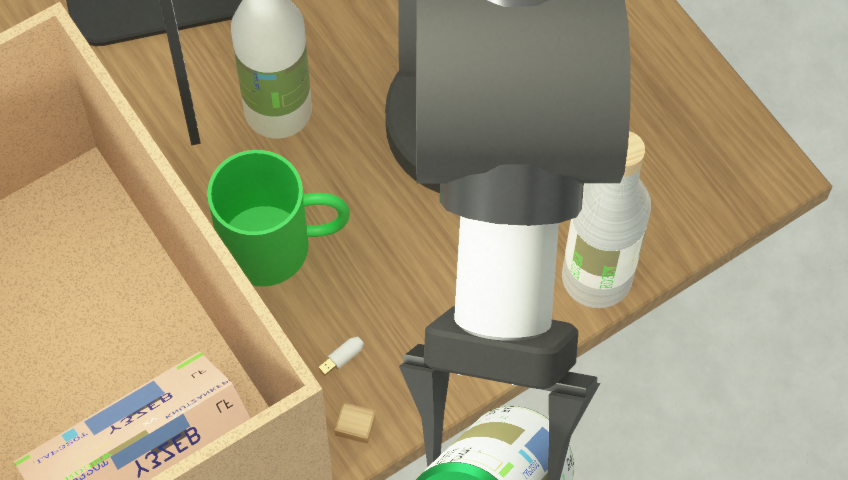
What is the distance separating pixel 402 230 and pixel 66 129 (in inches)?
11.65

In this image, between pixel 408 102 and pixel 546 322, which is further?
pixel 408 102

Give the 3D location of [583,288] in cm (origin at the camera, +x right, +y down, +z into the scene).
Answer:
(13.2, 4.0, 161.1)

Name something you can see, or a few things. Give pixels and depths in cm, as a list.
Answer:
- plug [342, 355]: 160.6 cm
- bottle [608, 236]: 151.2 cm

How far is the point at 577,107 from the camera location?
107.6 centimetres

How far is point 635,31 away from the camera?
1.75m

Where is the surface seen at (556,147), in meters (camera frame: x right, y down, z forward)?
(0.074, -0.052, 1.088)

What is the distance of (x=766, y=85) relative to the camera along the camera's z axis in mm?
2615

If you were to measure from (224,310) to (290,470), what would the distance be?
142 mm

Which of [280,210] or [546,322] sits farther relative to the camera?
[280,210]

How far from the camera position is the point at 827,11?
266.5 centimetres

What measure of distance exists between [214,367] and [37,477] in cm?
16.1

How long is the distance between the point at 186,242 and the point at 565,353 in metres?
0.46

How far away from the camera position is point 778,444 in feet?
7.88

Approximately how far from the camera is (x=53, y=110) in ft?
5.27

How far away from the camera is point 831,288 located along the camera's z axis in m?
2.49

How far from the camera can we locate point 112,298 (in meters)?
1.64

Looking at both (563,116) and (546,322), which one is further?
(546,322)
